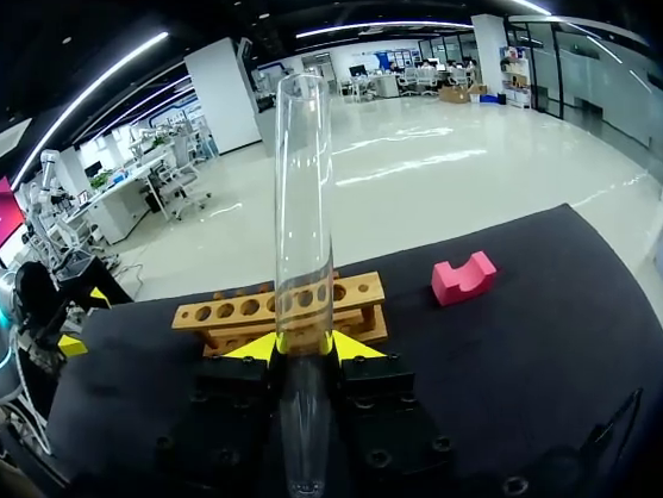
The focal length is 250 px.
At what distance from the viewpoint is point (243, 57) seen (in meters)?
3.763

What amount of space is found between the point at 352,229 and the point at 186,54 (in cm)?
485.9

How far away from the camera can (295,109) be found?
0.093 meters

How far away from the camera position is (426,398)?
21.2cm

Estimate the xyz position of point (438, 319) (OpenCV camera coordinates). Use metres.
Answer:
(0.133, 0.087, 0.283)

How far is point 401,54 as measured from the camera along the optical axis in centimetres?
509.3

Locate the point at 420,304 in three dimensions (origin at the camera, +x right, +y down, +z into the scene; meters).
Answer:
(0.116, 0.072, 0.307)

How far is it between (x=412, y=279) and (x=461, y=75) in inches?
280.91

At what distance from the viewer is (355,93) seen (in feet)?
18.235

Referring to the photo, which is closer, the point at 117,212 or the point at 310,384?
the point at 310,384

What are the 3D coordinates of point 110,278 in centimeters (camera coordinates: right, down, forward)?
(-167.5, 23.9, 135.7)

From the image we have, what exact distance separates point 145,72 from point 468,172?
574.8 cm

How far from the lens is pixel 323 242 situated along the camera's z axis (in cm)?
9.3

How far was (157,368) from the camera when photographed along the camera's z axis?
0.914 ft

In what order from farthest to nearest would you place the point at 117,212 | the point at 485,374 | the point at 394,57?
the point at 394,57
the point at 117,212
the point at 485,374

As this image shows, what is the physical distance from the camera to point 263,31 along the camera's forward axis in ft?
11.946

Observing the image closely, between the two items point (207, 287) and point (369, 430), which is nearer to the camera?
point (369, 430)

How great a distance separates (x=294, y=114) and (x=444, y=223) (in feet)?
6.229

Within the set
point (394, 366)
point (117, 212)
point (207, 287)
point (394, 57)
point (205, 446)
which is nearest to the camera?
point (205, 446)

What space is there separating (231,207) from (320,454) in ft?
9.097

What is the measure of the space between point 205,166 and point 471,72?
7.131 metres

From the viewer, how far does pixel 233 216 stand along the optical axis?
2.395 metres

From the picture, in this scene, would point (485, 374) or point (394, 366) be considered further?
point (485, 374)
